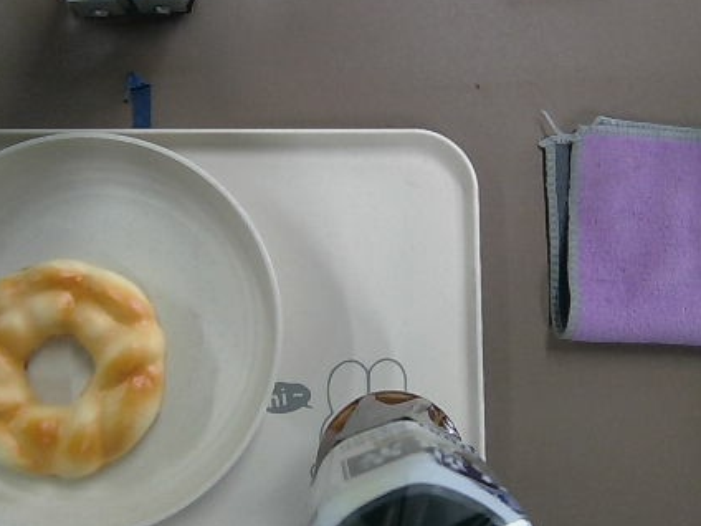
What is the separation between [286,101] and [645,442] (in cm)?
26.7

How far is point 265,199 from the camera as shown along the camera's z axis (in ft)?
1.354

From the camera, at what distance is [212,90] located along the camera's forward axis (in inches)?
16.48

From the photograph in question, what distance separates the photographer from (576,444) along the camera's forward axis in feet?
1.339

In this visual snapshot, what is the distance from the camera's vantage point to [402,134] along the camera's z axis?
412 mm

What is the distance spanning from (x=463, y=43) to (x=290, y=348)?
0.194 meters

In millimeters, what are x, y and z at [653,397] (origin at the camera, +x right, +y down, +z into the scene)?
(163, 72, 411)

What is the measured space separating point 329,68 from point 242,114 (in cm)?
5.5

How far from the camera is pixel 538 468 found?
406mm

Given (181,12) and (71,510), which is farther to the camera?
(181,12)

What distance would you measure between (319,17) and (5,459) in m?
0.280

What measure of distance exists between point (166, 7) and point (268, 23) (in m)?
0.055

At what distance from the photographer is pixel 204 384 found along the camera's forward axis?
399 millimetres

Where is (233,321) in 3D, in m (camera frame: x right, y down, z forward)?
(-0.061, 0.030, 0.400)

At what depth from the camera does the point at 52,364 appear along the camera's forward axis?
0.395m

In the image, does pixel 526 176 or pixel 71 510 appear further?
pixel 526 176

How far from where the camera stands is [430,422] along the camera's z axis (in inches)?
10.75

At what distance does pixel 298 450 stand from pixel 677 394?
8.07 inches

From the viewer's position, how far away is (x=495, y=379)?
41.0 centimetres

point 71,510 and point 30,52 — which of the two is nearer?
point 71,510

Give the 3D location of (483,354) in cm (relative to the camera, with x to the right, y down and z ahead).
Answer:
(7.1, 4.9, 41.1)
